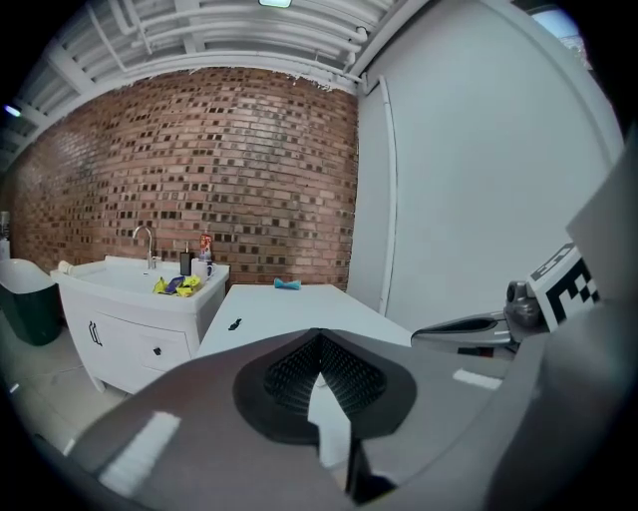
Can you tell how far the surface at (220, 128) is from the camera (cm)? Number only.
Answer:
72.4
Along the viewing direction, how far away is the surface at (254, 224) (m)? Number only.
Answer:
0.877
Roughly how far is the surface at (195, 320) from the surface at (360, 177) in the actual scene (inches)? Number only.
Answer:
49.8
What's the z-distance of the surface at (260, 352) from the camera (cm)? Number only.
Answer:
6.7
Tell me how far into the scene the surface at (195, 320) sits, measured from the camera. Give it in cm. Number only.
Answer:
40.5
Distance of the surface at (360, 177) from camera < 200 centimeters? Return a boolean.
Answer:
True
